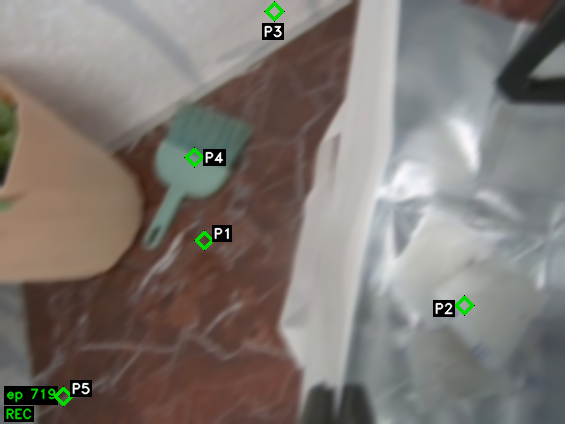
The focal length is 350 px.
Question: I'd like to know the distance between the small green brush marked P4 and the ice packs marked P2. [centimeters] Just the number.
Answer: 37.9

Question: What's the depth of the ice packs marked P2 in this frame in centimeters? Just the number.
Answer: 28.2

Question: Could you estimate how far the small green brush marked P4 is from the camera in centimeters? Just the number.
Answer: 50.6

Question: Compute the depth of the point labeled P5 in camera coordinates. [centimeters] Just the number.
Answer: 49.5

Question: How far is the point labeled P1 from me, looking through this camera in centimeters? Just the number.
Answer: 47.7

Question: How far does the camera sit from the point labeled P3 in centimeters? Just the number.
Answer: 51.1

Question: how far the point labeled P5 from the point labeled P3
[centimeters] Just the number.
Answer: 55.0

